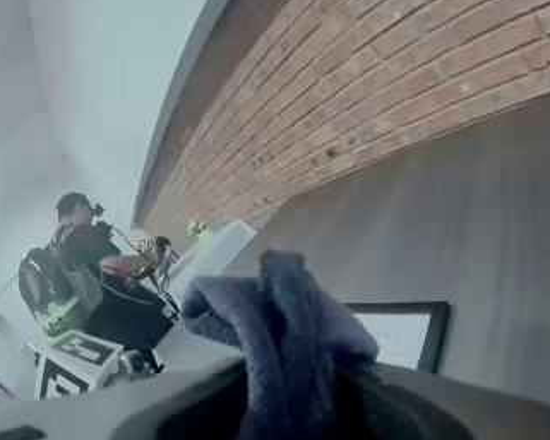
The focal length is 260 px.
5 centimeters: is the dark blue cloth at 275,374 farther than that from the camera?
yes

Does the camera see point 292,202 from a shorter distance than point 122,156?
yes

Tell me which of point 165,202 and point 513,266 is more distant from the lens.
point 165,202

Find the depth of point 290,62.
roughly 72.4 centimeters

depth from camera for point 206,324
roughly 9.6 centimeters

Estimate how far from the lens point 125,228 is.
roughly 389.8 centimeters

